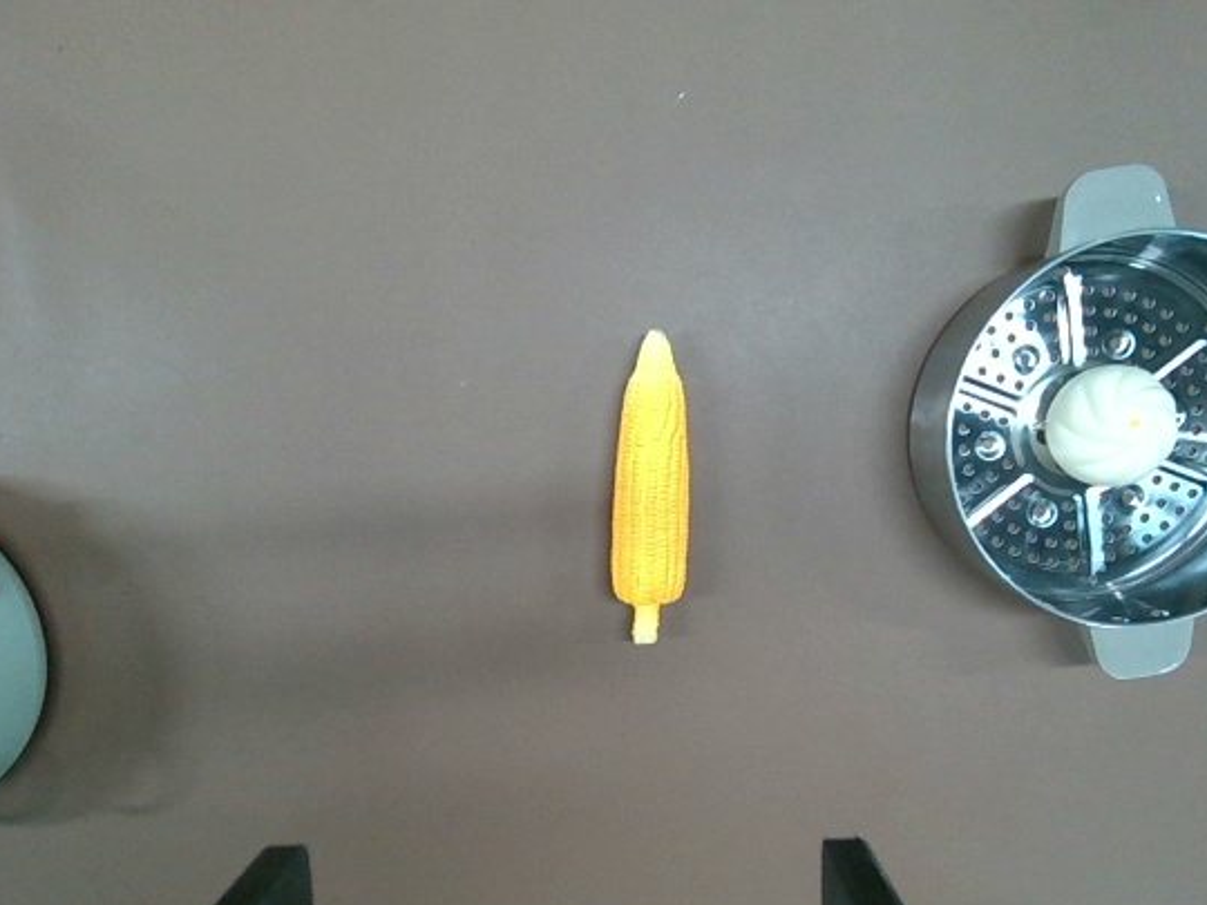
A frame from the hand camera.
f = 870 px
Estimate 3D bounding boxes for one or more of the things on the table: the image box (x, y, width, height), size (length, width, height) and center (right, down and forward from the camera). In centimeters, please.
1. yellow corn cob: [610, 331, 81, 313]; [20.0, 4.9, 3.8]; [3.0, 2.5, 57.8] cm

